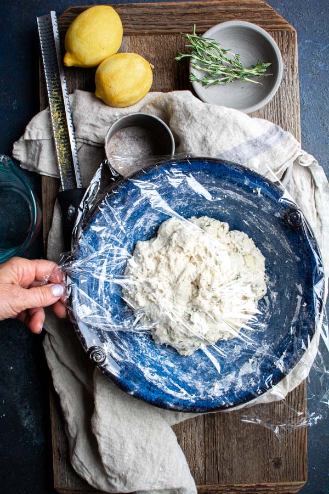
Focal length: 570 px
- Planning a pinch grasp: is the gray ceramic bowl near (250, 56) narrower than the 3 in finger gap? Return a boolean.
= false
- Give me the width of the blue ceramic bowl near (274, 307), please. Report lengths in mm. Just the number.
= 290
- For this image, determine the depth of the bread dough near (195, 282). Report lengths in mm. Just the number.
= 649
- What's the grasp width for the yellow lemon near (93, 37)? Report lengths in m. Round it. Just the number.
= 0.06
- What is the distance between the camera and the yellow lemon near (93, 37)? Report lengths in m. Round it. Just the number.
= 0.69
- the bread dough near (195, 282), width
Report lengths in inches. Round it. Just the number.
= 6
